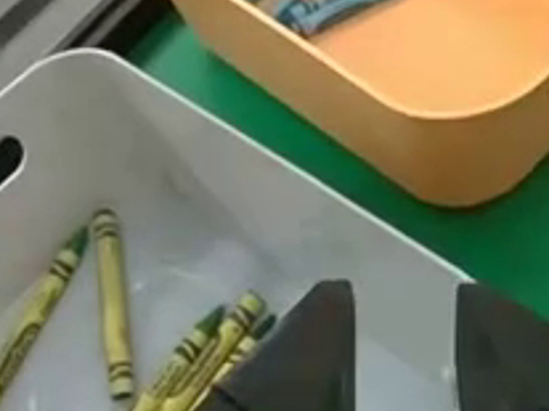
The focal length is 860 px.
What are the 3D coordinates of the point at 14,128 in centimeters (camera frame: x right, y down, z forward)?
(-9.2, -2.8, 31.1)

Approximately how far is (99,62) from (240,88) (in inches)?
3.91

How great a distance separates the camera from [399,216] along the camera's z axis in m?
0.338

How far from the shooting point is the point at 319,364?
8.0 centimetres

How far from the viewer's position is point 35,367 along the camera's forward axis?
1.084 feet

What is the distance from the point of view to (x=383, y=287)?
270 mm

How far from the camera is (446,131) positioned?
0.268m

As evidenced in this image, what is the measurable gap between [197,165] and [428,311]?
0.105 m

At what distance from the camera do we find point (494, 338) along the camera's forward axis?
0.087 metres

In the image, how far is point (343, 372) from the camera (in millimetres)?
80

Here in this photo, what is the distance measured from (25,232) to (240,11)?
118 millimetres

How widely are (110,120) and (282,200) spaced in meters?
0.087

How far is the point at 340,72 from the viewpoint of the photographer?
276 millimetres

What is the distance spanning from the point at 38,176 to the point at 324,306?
25.0 centimetres

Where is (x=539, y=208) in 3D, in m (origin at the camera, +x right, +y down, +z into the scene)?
(0.102, 0.001, 0.325)

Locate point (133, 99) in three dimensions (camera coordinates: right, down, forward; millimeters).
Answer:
(-50, -39, 312)

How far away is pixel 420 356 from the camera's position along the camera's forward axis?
0.948 feet
